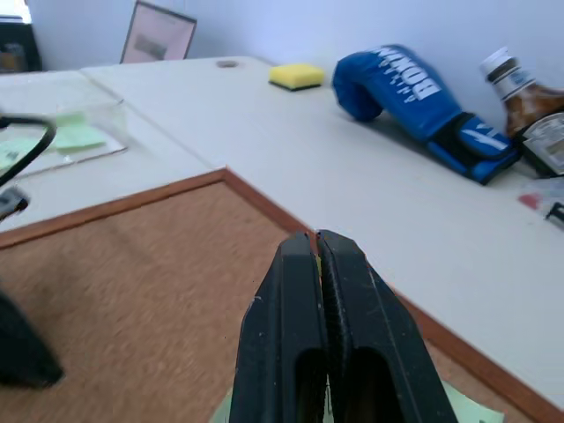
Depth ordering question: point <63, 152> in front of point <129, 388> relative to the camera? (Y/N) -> N
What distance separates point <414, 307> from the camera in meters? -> The camera is 0.240 m from point <414, 307>.
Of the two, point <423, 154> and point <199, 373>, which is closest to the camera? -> Point <199, 373> is nearer the lens.
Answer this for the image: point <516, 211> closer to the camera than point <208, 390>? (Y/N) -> N
